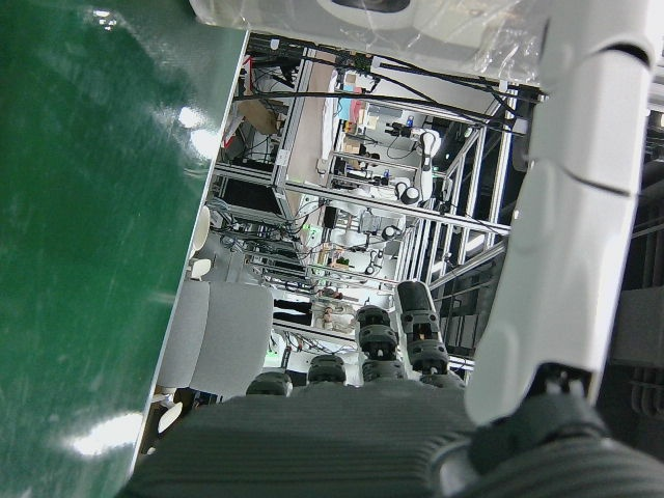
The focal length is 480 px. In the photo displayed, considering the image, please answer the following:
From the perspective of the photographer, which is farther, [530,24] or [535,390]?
[530,24]

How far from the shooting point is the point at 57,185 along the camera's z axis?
0.461ft

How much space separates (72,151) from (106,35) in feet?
0.124

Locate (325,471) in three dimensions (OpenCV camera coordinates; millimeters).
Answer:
(-1, 37, 81)

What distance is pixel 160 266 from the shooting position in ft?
0.798

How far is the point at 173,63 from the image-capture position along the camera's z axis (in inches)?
8.11

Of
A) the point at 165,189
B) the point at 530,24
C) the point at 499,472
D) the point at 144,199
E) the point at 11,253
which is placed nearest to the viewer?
the point at 499,472

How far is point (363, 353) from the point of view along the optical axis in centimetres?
22.7

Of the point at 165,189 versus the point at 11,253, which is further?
the point at 165,189

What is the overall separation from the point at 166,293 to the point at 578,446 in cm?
23.1

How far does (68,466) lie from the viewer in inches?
7.64

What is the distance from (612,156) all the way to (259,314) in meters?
1.823

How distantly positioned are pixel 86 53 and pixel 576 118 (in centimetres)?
13.2

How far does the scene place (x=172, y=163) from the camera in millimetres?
231

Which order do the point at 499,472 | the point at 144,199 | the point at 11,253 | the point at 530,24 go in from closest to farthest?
the point at 499,472, the point at 11,253, the point at 530,24, the point at 144,199

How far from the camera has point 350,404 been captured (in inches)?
3.95

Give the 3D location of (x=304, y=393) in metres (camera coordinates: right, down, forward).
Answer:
(-0.006, 0.031, 0.106)

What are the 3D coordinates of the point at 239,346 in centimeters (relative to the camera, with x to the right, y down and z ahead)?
(-36.1, 35.8, 183.9)

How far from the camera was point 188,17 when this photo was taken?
0.214m

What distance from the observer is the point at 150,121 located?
0.643 ft

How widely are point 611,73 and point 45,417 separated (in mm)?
192

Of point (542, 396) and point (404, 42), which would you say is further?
point (404, 42)
